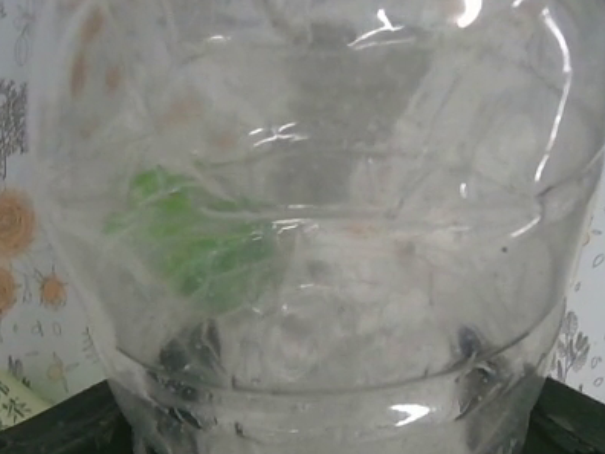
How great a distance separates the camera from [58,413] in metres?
0.09

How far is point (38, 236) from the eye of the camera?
14.73 inches

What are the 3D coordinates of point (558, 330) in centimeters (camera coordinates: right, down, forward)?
(13.7, 5.6, 31.1)

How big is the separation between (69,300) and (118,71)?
5.96 inches

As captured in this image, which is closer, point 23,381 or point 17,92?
point 23,381

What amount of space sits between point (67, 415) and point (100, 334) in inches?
11.00

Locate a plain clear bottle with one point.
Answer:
[324, 199]

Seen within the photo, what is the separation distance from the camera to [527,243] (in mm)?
334

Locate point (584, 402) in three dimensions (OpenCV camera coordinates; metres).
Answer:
(0.043, 0.027, 0.088)

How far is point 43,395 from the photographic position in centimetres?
35.9

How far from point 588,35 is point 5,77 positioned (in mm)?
357

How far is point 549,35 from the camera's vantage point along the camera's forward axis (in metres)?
0.36

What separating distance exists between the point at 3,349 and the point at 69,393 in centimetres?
5.1

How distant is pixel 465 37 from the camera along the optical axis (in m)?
0.39

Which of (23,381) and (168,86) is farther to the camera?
(168,86)

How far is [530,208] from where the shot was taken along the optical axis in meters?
0.34

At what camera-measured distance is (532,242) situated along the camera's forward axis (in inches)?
13.06

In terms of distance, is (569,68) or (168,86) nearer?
(569,68)
